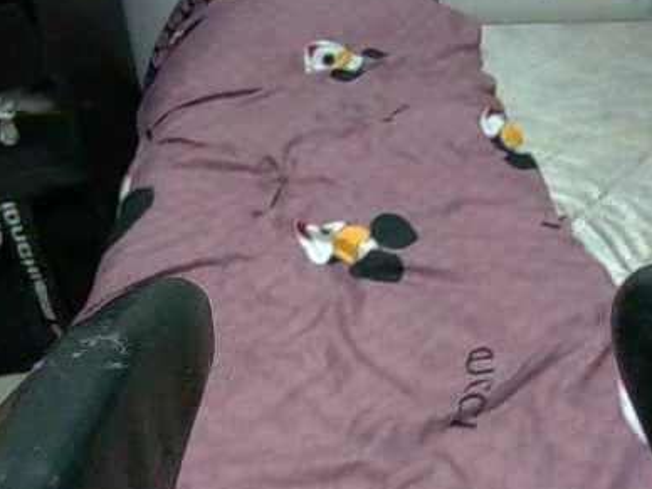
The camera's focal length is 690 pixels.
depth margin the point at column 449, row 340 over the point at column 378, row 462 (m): 0.097
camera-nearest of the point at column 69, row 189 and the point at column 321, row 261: point at column 321, row 261
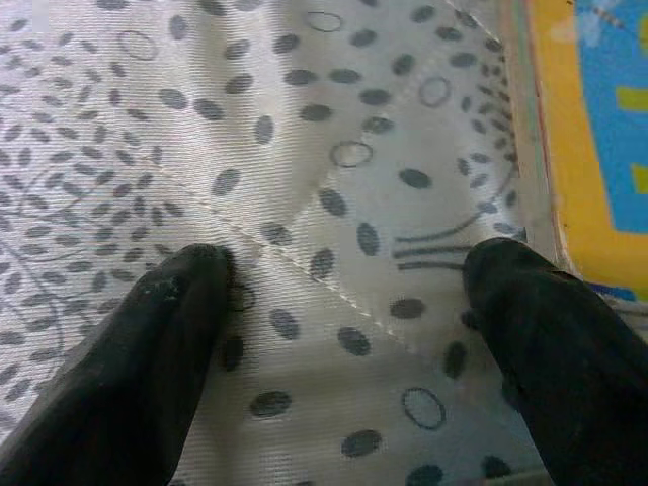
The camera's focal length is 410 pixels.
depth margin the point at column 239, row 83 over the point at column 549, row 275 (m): 0.040
